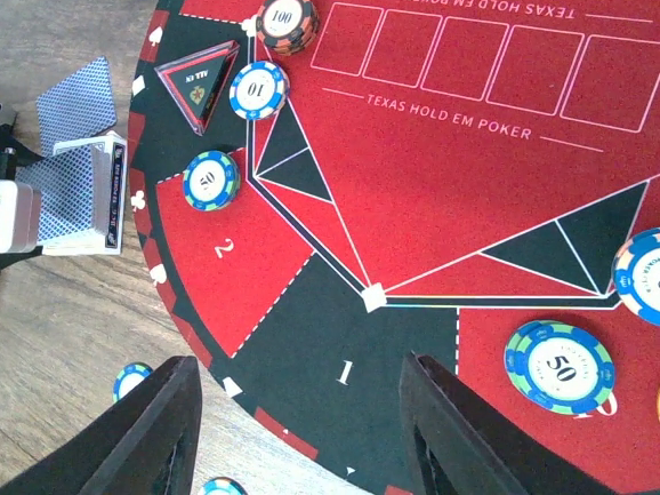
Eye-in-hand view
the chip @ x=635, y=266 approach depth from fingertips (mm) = 93
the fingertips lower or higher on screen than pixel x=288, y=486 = higher
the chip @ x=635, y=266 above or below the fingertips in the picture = above
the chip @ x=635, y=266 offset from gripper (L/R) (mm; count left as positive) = -144
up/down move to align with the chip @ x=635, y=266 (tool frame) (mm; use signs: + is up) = -26
